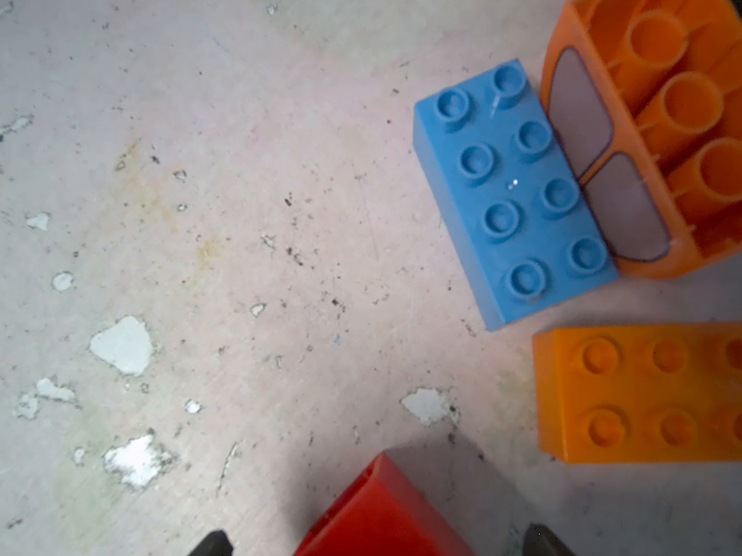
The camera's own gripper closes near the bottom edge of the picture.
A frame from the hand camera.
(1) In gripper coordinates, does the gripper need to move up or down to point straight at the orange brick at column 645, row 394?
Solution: up
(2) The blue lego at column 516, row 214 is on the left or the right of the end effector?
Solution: right
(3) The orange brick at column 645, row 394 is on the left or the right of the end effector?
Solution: right
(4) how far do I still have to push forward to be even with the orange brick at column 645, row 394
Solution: 1.6 cm
